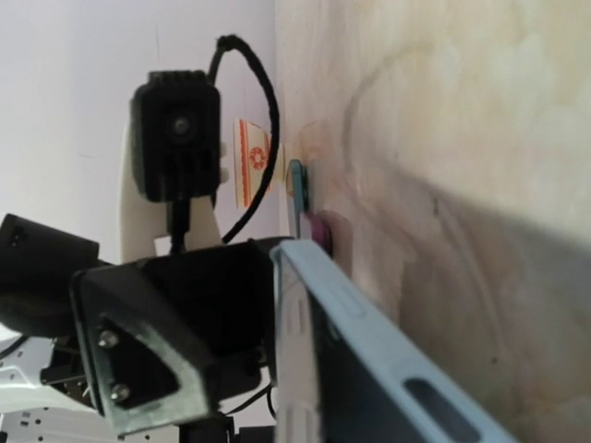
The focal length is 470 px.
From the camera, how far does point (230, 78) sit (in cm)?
67.7

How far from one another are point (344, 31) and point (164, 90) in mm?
95

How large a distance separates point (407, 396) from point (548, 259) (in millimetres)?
33

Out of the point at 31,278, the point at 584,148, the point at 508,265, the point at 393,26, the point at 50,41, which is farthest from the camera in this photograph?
the point at 50,41

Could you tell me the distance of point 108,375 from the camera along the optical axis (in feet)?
0.594

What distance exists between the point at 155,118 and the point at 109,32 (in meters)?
0.567

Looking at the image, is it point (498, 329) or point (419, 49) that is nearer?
point (498, 329)

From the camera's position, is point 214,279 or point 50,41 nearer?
point 214,279

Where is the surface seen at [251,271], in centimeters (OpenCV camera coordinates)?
(-1.6, 2.0, 19.1)

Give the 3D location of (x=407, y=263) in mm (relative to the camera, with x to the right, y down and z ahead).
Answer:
(37, 13, 146)

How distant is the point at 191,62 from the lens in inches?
26.27

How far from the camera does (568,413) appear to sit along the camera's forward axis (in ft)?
0.219

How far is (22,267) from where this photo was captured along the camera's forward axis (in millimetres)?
226

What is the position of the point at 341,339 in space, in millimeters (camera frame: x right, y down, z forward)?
(10, 24, 93)

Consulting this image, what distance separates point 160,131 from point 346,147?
0.297ft

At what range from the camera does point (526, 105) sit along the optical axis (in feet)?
0.256

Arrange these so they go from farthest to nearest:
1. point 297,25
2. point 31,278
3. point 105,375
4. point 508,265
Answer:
point 297,25 > point 31,278 > point 105,375 > point 508,265

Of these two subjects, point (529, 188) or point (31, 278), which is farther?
point (31, 278)

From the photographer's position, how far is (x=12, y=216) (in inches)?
9.48

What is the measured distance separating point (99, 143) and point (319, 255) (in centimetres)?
62.6

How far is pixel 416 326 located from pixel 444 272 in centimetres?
2.8

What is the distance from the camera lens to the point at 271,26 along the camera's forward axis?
2.197 feet

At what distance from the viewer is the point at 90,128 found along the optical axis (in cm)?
66.8
